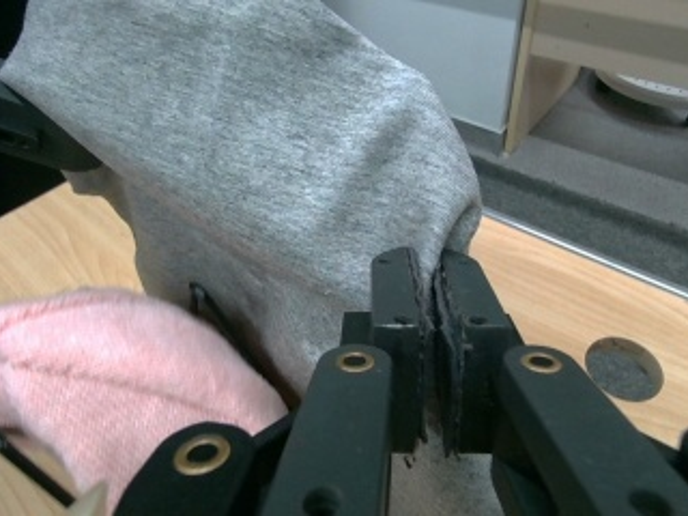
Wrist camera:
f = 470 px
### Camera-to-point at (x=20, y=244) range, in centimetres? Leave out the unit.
46.5

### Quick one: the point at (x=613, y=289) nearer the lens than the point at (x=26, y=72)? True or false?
false

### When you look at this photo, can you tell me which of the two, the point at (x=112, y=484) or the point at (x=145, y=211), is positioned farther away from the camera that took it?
point at (x=145, y=211)

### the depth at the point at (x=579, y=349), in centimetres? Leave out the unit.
31.5

